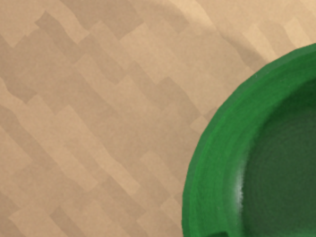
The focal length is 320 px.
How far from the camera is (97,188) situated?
0.619 ft

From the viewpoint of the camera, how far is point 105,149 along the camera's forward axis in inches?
7.36

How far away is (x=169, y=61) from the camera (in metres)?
0.179

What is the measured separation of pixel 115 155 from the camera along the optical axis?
0.186 m

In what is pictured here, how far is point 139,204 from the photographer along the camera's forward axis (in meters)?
0.186

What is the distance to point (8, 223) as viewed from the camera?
19.7cm
